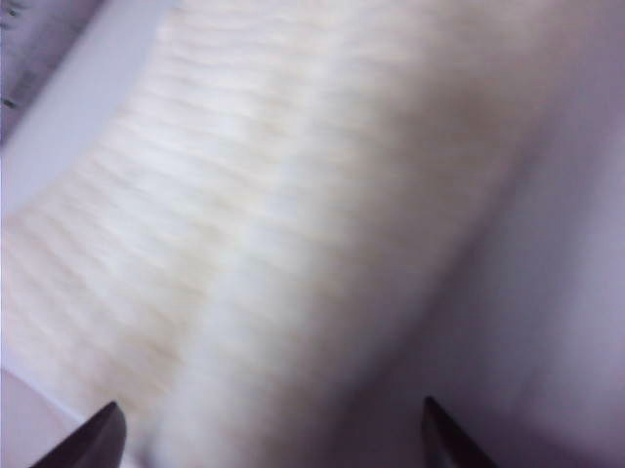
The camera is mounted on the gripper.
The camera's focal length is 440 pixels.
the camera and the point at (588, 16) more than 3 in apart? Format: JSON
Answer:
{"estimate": true}
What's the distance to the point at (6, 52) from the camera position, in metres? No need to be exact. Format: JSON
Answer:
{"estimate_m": 0.38}
